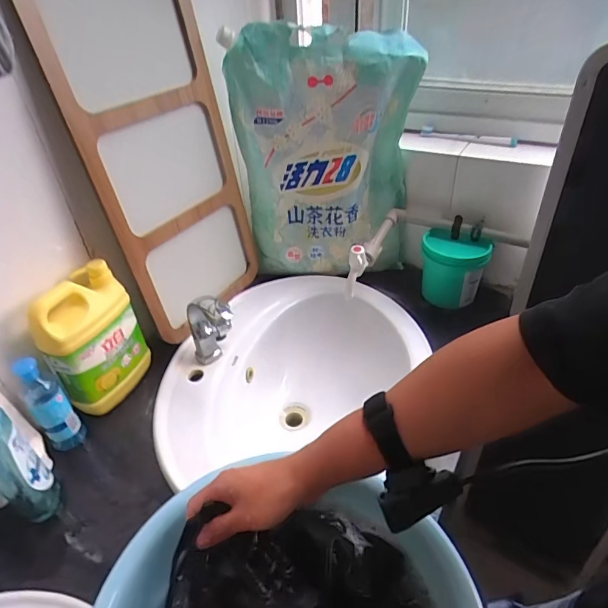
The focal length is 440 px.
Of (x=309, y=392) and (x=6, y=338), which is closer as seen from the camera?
(x=6, y=338)

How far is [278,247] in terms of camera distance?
3.102ft

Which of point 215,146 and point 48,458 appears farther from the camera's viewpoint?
point 215,146

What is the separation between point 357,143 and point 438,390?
599 millimetres

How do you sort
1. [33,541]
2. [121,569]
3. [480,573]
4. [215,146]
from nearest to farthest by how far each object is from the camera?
1. [121,569]
2. [33,541]
3. [215,146]
4. [480,573]

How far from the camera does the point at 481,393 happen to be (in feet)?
1.144

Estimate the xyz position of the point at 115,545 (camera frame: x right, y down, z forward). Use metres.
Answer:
(-0.241, 0.309, 0.560)

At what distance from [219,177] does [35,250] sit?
34.3cm

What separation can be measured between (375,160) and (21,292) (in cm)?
64.1

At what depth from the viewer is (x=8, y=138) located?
0.548 metres

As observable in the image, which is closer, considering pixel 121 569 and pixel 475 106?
pixel 121 569

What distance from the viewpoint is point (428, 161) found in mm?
851

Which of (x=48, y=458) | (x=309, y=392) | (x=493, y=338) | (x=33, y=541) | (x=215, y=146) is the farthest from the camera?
(x=309, y=392)

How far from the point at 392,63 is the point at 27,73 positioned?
57.6 centimetres

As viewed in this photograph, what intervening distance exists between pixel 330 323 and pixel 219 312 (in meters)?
0.298

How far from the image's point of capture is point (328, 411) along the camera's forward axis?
89.4 centimetres

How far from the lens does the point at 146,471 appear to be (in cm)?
63.8

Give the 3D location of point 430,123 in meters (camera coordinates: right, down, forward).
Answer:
(0.257, -0.367, 0.891)

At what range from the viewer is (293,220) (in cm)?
92.4

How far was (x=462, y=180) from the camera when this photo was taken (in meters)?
0.859

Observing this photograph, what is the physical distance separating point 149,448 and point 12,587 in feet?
0.724

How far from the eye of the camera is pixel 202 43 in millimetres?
742

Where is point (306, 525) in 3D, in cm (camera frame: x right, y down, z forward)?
(0.3, 23.5, 46.5)
